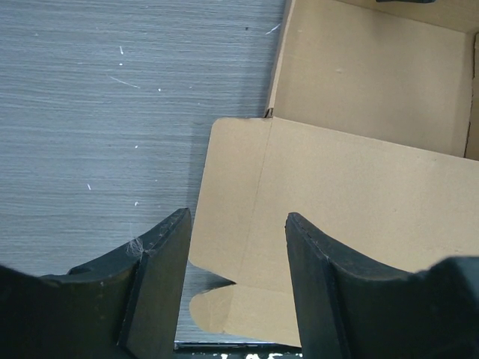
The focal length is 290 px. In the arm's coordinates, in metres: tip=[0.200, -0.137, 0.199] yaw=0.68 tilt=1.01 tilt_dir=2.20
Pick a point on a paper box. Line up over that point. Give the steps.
Paper box: at (370, 82)
Spot straight below the gripper: (224, 215)
Gap right in the picture ≈ 0.178 m
Gap up in the picture ≈ 0.166 m
Picture right, in the arm's axes = (cos(yaw), sin(yaw)) = (cos(0.68), sin(0.68)) = (0.778, 0.629)
Picture up, in the arm's axes = (-sin(yaw), cos(yaw)) = (-0.629, 0.778)
Move = gap right * picture right + gap up * picture up = 0.178 * (0.778, 0.629) + 0.166 * (-0.629, 0.778) = (0.034, 0.241) m
Goal = tip + move = (0.200, -0.137) + (0.034, 0.241) = (0.234, 0.104) m
Length of the move = sqrt(0.034^2 + 0.241^2) = 0.243 m
Lined up already (within 0.02 m)? 0.243 >= 0.02, so no
